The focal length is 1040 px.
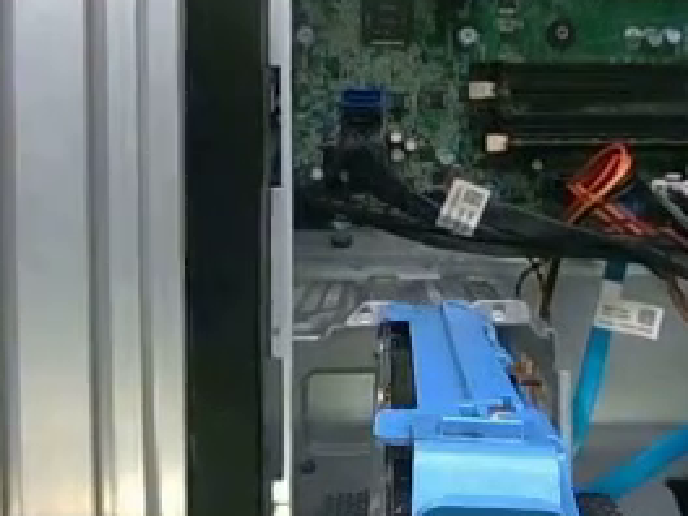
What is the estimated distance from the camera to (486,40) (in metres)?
0.41

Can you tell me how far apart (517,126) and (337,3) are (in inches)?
3.47

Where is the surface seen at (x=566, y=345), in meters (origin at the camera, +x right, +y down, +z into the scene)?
(0.093, 0.036, 0.434)

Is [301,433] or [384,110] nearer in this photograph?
[384,110]

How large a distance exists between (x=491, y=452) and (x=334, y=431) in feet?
1.06

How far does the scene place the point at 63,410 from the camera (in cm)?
45.0

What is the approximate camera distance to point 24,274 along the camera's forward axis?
445 mm

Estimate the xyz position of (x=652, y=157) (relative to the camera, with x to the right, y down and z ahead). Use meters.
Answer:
(0.124, -0.040, 0.407)

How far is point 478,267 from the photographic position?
41.6 cm

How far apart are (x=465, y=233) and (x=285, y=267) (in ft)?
0.32

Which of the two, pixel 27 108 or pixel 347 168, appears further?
pixel 27 108

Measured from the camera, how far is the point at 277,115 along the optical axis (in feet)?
0.89

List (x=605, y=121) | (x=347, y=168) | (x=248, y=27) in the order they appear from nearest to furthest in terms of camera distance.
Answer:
(x=248, y=27), (x=347, y=168), (x=605, y=121)

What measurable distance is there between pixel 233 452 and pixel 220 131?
0.08m

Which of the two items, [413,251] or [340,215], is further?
[413,251]

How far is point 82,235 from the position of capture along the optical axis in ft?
1.45

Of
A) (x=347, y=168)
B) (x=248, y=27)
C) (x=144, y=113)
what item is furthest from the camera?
(x=144, y=113)

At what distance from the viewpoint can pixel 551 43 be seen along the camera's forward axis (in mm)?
411

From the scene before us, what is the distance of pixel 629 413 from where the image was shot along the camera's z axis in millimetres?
442

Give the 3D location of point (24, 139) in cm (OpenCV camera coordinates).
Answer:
(-13.4, -5.1, 44.0)

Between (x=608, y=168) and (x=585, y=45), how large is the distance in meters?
0.08

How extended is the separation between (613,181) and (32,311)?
9.74 inches

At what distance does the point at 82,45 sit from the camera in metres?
0.44
